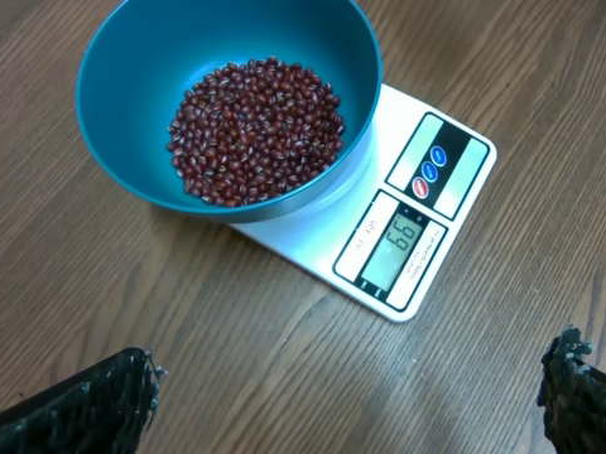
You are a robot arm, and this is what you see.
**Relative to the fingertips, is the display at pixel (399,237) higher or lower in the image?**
Higher

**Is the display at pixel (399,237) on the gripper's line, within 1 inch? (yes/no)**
No

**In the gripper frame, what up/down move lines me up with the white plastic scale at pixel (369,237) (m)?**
Down by 0.055 metres

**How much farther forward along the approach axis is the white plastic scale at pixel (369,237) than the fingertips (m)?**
0.176 metres

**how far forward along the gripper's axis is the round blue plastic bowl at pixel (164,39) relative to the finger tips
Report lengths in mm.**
221 millimetres

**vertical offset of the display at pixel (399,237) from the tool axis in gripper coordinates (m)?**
Down by 0.056 metres

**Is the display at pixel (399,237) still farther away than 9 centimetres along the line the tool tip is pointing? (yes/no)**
Yes

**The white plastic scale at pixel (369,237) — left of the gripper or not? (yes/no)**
No

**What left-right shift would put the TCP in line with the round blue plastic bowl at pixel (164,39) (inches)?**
Left by 4.8 inches

